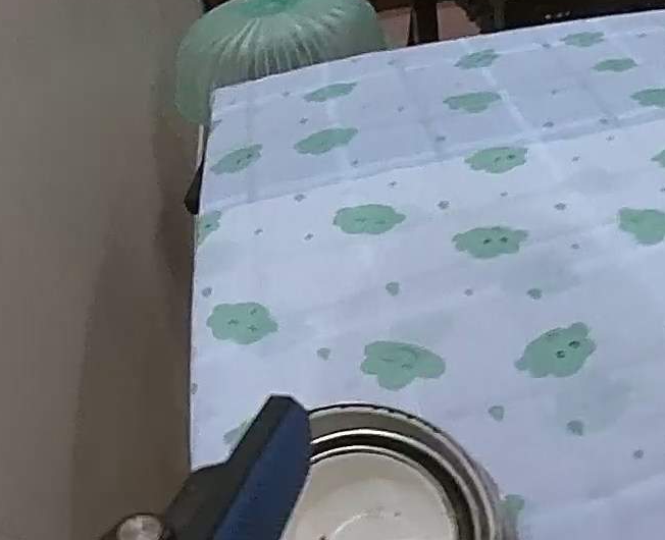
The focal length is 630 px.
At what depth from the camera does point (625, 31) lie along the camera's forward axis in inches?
31.87

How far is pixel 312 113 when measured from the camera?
778 mm

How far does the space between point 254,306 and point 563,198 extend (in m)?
0.314

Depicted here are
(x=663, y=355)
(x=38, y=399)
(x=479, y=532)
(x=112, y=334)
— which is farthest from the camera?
(x=112, y=334)

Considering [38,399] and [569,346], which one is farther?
[38,399]

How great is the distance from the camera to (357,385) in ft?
1.586

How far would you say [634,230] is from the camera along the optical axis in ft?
1.737

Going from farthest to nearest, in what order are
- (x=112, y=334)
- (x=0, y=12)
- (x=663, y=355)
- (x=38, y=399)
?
(x=112, y=334), (x=0, y=12), (x=38, y=399), (x=663, y=355)

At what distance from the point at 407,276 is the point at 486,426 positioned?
16.6cm

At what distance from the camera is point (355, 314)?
0.534 m

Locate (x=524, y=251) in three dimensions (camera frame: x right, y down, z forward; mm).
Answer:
(171, -17, 541)

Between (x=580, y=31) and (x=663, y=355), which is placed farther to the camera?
(x=580, y=31)

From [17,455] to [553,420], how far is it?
54.9cm

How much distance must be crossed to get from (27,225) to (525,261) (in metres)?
0.636

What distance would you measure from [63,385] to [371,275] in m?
0.465

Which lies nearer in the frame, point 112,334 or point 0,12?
point 0,12

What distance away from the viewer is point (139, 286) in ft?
3.822

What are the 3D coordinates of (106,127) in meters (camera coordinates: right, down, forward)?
(-0.461, -0.270, 1.168)

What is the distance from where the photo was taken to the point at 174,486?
102.0 centimetres

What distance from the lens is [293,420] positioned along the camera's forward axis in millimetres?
122

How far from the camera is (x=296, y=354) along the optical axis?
51.7 cm

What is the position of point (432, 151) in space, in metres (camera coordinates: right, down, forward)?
(0.108, -0.131, 0.672)

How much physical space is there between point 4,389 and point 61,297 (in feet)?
0.746
